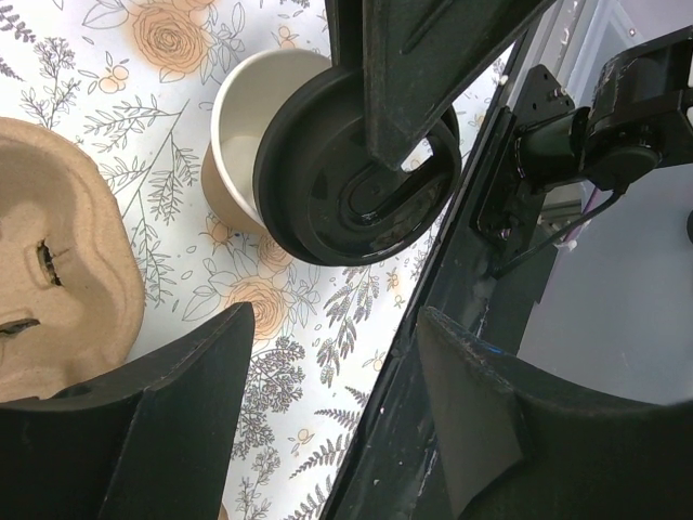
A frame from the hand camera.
Q1. How far is point (x=229, y=333) from where the picture was taken in centimeters? Roughly is fine. Tell me briefly.
A1. Around 12 centimeters.

Q2. From the camera, how far is point (x=227, y=443) in centimeters? Roughly is fine. Tell me briefly.
A2. Estimated at 12 centimeters.

Q3. From the camera, how far is point (x=305, y=394) in centimeters? Roughly is fine. Tell me briefly.
A3. I'd estimate 28 centimeters.

Q4. Figure out whether point (x=483, y=503) or point (x=185, y=115) is nearer the camera. Tell me briefly.
A4. Point (x=483, y=503) is in front.

Q5. Which is the more faraway one, point (x=141, y=264) or point (x=613, y=124)? Tell me briefly.
A5. It's point (x=613, y=124).

